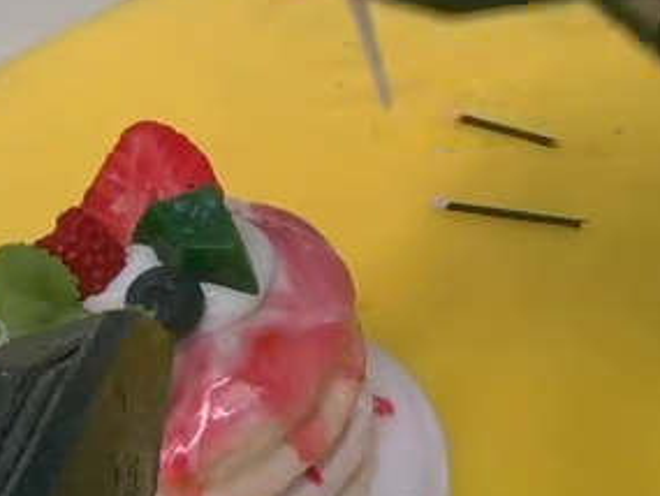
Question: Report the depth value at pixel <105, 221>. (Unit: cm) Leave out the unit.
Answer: 19.3

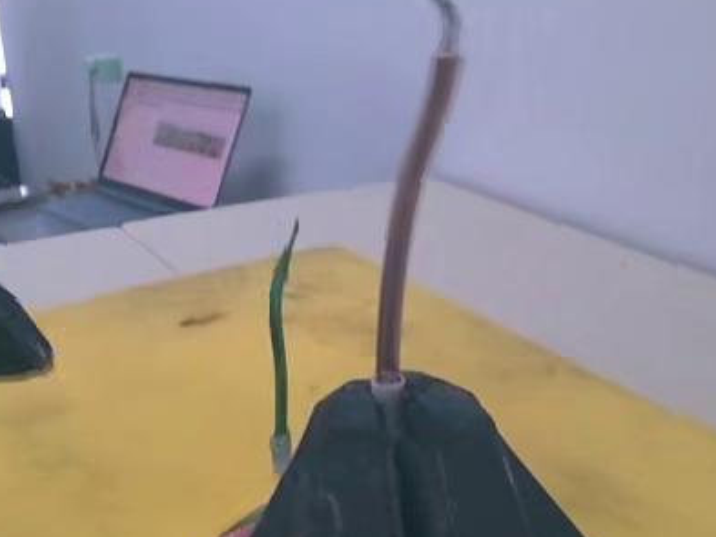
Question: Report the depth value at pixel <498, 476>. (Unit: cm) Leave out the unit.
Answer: 7.2

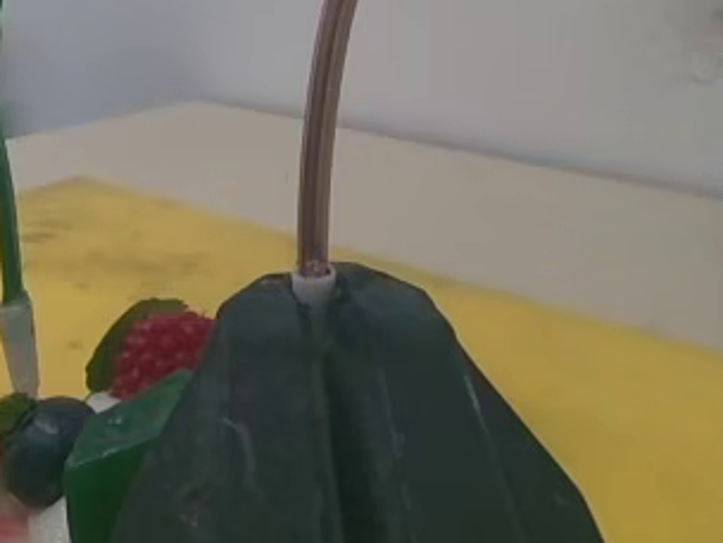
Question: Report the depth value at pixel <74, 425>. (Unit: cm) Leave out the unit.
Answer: 12.3

